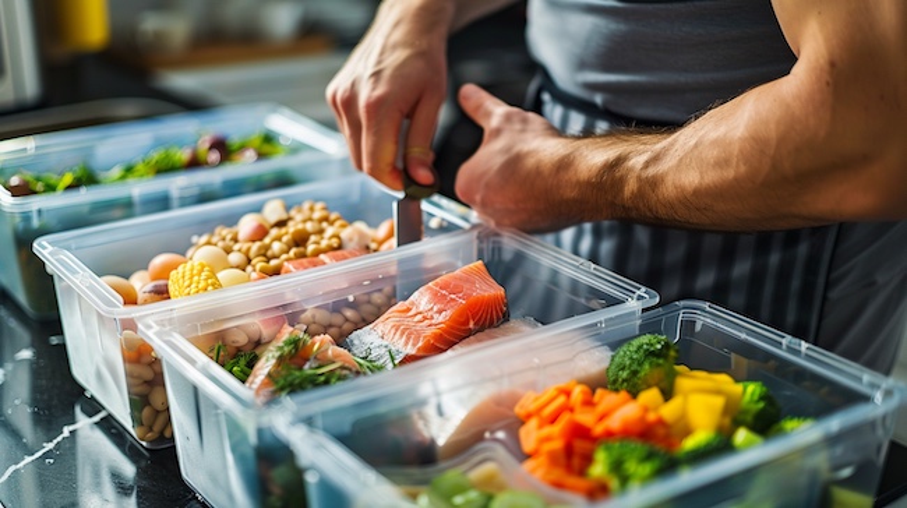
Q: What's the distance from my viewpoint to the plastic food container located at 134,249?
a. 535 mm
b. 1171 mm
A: b
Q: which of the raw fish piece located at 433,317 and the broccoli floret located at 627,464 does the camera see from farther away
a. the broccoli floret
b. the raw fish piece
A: b
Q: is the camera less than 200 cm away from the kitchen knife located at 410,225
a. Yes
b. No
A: a
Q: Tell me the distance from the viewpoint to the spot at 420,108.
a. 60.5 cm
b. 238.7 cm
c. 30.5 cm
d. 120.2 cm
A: d
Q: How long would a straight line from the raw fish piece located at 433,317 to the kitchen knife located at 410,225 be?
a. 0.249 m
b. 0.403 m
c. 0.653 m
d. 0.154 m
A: d
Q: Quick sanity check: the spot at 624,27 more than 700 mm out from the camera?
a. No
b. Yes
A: b
